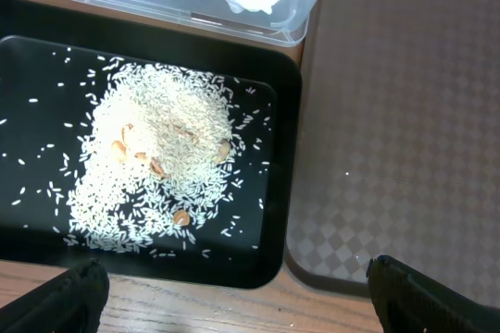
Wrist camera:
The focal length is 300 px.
(1) Tell me how much farther the gripper must advance to line up with the black tray at column 7, row 27.
Solution: 201 millimeters
(2) How far sideways must you move the gripper to be aligned with the black tray at column 7, row 27?
Solution: 189 millimeters to the left
(3) Vertical offset of the black tray at column 7, row 27 w.r.t. gripper axis, tool frame.
Solution: 68 millimeters up
